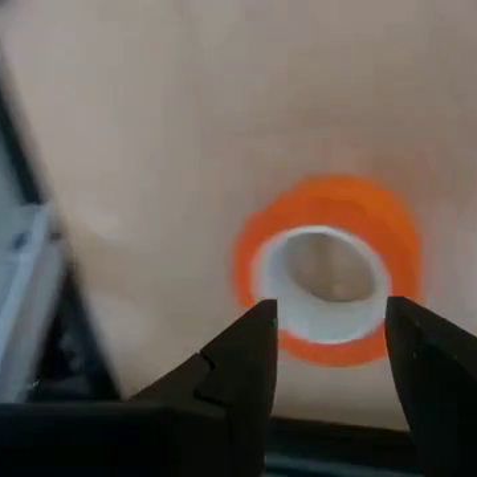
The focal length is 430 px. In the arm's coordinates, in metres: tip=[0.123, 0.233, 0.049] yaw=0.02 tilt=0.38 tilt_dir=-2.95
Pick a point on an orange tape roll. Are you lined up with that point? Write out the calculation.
Orange tape roll: pixel (325, 269)
Going straight down, the gripper lands at: (357, 261)
Error right in the image ~ -0.016 m
Error up in the image ~ -0.016 m
Image right, in the arm's axes = (cos(yaw), sin(yaw)) = (cos(0.02), sin(0.02)) = (1.000, 0.020)
Image up, in the arm's axes = (-sin(yaw), cos(yaw)) = (-0.020, 1.000)
Move = error right * image right + error up * image up = -0.016 * (1.000, 0.020) + (-0.016) * (-0.020, 1.000) = (-0.016, -0.016) m
Goal = tip + move = (0.123, 0.233) + (-0.016, -0.016) = (0.107, 0.217) m
Length of the move = sqrt((-0.016)**2 + (-0.016)**2) = 0.023 m
Lined up (within 0.02 m)? 0.023 >= 0.02, so no
